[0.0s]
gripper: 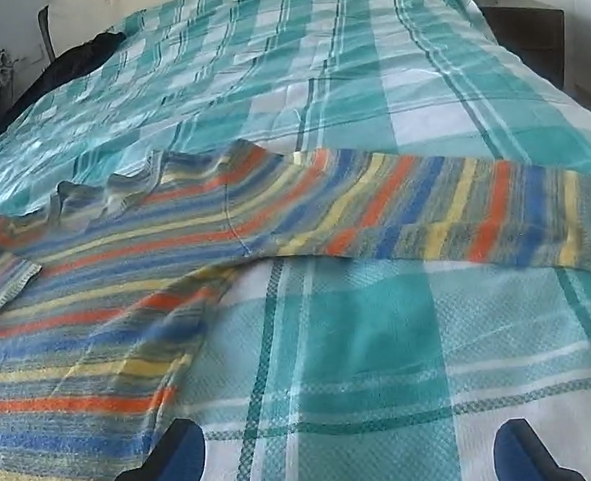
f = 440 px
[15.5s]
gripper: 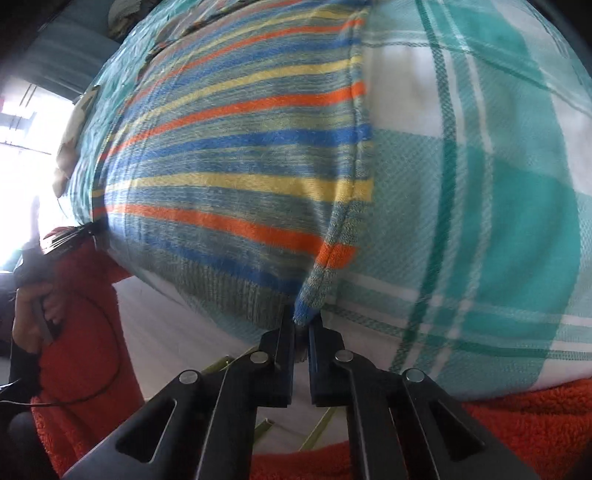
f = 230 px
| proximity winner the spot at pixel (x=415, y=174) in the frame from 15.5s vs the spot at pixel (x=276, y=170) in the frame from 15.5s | the spot at pixel (x=415, y=174) in the frame from 15.5s |
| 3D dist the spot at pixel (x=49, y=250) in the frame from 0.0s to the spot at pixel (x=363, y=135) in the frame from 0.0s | 34.4 centimetres |
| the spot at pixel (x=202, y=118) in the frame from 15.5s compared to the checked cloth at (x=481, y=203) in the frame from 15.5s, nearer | the checked cloth at (x=481, y=203) in the frame from 15.5s |
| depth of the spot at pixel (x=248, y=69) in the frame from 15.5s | 12.2 centimetres |
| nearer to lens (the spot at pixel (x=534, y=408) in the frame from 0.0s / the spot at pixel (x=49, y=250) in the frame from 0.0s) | the spot at pixel (x=534, y=408) in the frame from 0.0s |
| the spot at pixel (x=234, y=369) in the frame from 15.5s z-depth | 6.4 centimetres |
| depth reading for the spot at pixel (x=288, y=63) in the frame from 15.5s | 11.1 centimetres |
